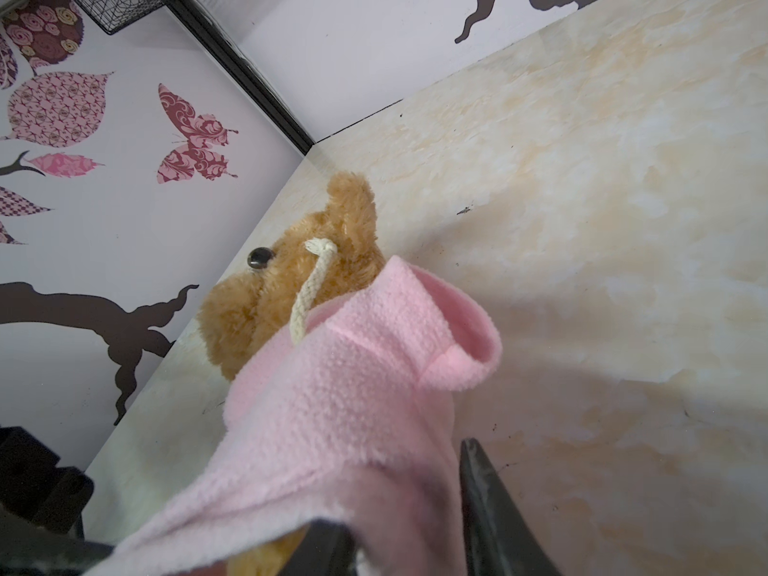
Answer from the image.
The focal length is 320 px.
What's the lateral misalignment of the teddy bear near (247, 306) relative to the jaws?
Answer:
left: 0.085 meters
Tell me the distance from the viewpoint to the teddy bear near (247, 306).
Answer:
roughly 0.169 meters
